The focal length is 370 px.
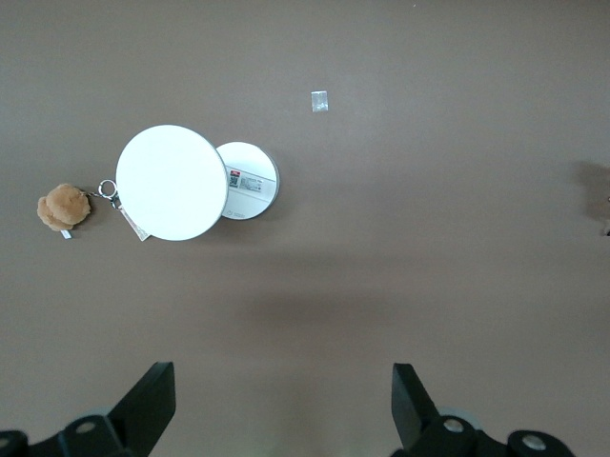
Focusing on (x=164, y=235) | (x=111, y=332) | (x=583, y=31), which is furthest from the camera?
(x=111, y=332)

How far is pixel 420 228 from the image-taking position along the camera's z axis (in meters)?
0.59

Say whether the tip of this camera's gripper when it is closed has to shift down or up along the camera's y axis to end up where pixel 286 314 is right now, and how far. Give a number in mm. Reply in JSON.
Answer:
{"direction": "down", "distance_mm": 77}

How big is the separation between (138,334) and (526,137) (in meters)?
0.72

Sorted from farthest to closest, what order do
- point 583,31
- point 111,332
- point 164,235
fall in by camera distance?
point 111,332 > point 583,31 > point 164,235

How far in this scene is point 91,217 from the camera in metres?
0.61

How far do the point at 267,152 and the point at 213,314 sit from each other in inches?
11.34

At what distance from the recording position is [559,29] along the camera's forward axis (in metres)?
0.54

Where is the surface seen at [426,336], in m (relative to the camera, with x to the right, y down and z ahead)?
(0.201, 0.176, 0.623)

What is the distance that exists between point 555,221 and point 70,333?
2.762 ft

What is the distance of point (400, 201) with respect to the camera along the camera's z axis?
58.7cm

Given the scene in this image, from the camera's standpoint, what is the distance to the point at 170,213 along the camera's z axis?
38.0 cm

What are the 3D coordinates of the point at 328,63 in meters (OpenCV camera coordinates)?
(0.031, -0.256, 0.556)

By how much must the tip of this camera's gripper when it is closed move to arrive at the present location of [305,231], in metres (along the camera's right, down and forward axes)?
(0.006, -0.064, 0.437)

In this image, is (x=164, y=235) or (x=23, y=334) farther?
(x=23, y=334)

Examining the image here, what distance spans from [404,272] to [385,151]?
19.8 centimetres

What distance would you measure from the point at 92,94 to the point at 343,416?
0.68m

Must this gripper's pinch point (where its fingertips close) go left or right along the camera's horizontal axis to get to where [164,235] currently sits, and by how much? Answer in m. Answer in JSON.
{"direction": "left", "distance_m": 0.140}

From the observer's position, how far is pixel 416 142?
571 mm

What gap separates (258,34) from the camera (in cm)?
55.2

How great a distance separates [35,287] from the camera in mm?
637

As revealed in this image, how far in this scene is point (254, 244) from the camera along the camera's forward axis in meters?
0.61

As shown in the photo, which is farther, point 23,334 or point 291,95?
point 23,334

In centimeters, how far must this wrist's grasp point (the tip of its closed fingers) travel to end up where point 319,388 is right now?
52.9

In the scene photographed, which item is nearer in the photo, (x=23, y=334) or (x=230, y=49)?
(x=230, y=49)

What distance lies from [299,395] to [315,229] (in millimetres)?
299

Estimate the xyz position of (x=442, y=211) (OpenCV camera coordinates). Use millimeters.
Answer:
(215, -33, 587)
